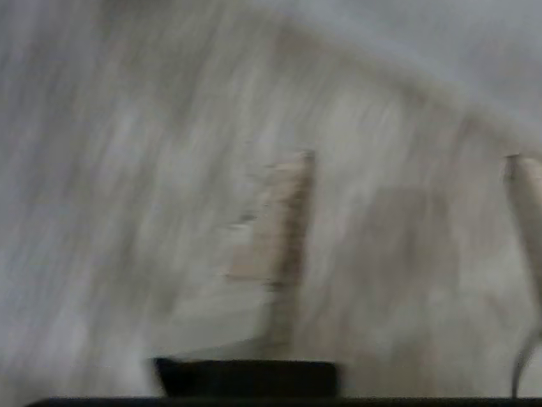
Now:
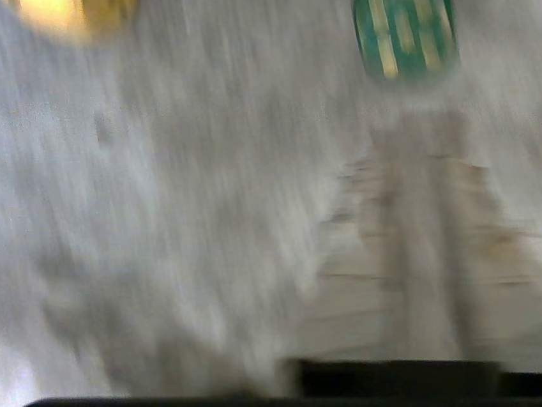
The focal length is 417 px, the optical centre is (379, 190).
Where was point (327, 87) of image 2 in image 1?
[75, 15]
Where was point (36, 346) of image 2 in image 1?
out of view
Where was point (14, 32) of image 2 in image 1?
out of view
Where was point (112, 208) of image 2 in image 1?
out of view
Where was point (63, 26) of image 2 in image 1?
out of view
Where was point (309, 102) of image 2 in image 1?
[64, 34]
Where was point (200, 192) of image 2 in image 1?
out of view
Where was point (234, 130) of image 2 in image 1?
[0, 80]
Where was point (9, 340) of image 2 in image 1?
out of view
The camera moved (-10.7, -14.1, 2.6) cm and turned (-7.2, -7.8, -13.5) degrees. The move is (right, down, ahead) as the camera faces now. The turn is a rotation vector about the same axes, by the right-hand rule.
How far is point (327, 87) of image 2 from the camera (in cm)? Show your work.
In image 1: (75, 15)
Lens distortion: small
Corrected for the turn = (75, 15) rotated by (7.2, 7.8, 13.5) degrees = (190, -94)
Parallax in y = -94 − 87 = -181 px
Pixels from centre = -94 − 190 = -284 px
Depth = (focal length × move down − pixels from centre × move ahead) ÷ parallax = (417 × (-14.1) − (-284) × 2.6) ÷ (-181) = (-5879.7 − (-738.4)) ÷ (-181) = -5141.3 ÷ (-181) = 28.4 cm
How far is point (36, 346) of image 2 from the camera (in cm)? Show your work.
In image 1: out of view, so can't triangulate
Estimated depth ≈ 50.7 cm
